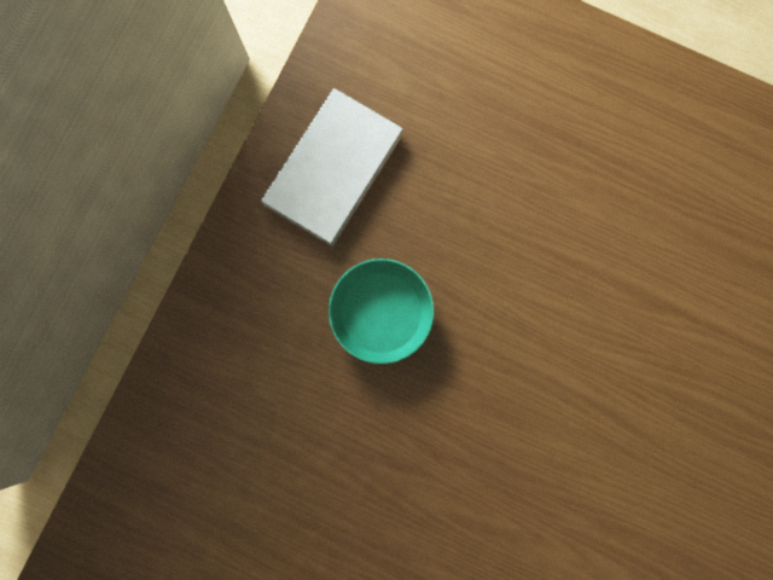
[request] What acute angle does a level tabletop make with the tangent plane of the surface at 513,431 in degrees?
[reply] 0 deg.
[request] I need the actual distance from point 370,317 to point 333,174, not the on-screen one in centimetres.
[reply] 14.9 centimetres.
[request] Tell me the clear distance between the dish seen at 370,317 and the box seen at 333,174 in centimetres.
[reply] 3.6 centimetres.
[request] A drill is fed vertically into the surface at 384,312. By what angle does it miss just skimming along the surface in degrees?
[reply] 90 deg.
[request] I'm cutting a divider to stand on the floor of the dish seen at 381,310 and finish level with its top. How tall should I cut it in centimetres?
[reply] 2.9 centimetres.
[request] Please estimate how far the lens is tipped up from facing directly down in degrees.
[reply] 6 deg.
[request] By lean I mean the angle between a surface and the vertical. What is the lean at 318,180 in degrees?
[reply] 90 deg.
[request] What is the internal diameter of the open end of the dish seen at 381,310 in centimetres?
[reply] 9.8 centimetres.
